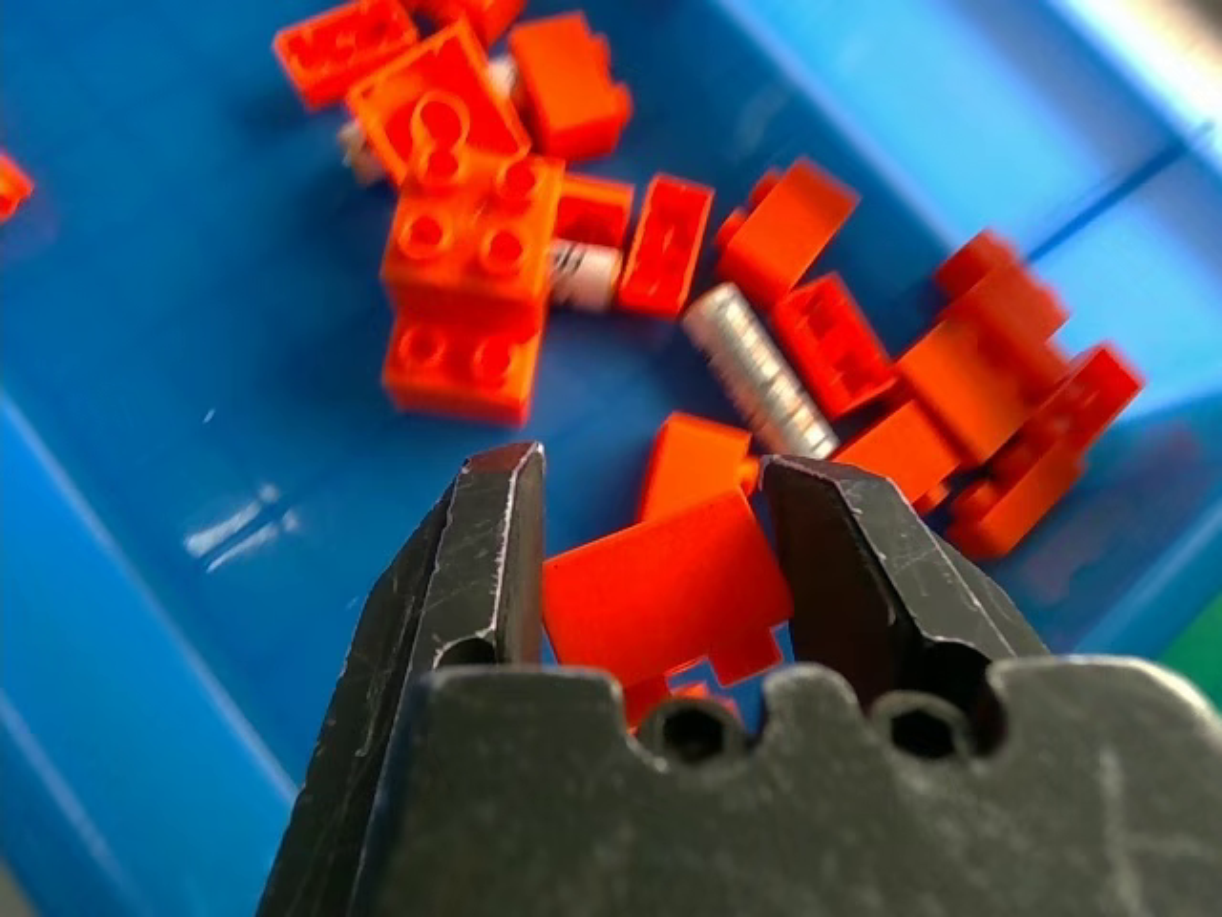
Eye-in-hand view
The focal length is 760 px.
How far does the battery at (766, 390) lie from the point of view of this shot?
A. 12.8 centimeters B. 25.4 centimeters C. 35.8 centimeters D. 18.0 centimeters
D. 18.0 centimeters

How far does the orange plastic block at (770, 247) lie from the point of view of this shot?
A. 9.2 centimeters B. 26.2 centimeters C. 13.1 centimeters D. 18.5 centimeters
D. 18.5 centimeters

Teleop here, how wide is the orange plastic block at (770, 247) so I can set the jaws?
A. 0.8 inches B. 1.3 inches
A. 0.8 inches

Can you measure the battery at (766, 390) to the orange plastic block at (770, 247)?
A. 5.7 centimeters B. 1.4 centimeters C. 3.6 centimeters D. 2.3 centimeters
C. 3.6 centimeters

